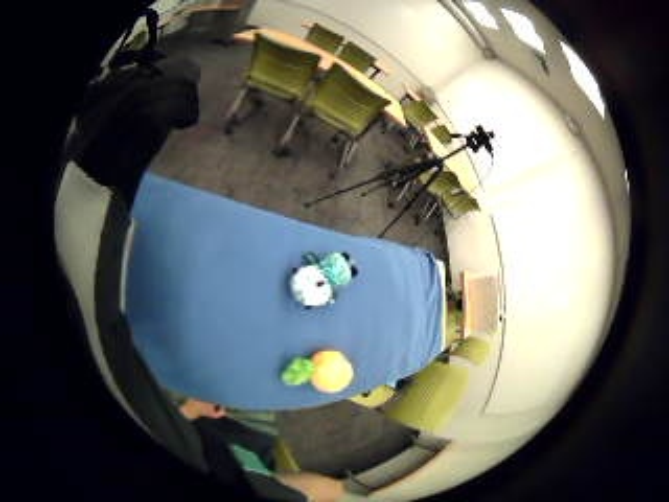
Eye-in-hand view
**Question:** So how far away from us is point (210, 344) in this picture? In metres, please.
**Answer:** 0.202

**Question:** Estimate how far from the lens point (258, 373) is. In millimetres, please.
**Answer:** 233

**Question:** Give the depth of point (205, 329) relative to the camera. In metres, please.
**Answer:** 0.208

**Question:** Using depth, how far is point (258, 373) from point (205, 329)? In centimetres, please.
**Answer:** 13.5

